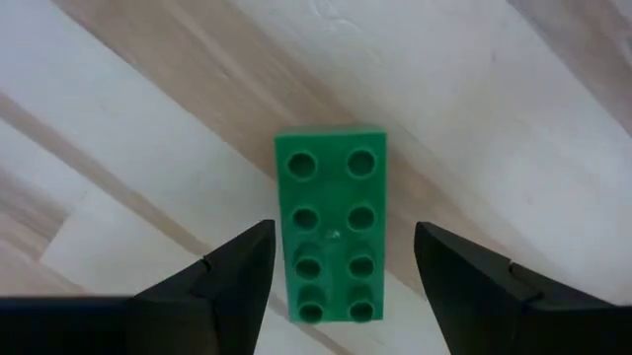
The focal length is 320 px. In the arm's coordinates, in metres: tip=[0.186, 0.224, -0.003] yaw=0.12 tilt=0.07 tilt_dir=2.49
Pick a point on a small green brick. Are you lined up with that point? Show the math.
Small green brick: at (330, 157)
Spot straight below the gripper: (347, 234)
Offset right in the picture ≈ -0.007 m
Offset up in the picture ≈ 0.029 m
Picture right, in the arm's axes = (cos(yaw), sin(yaw)) = (cos(0.12), sin(0.12)) = (0.993, 0.120)
Picture up, in the arm's axes = (-sin(yaw), cos(yaw)) = (-0.120, 0.993)
Move = offset right × picture right + offset up × picture up = -0.007 × (0.993, 0.120) + 0.029 × (-0.120, 0.993) = (-0.010, 0.028) m
New position = tip + move = (0.186, 0.224) + (-0.010, 0.028) = (0.176, 0.252) m
Distance to move = √((-0.010)² + 0.028²) = 0.030 m
Lined up (within 0.02 m)? 0.030 ≥ 0.02, so no
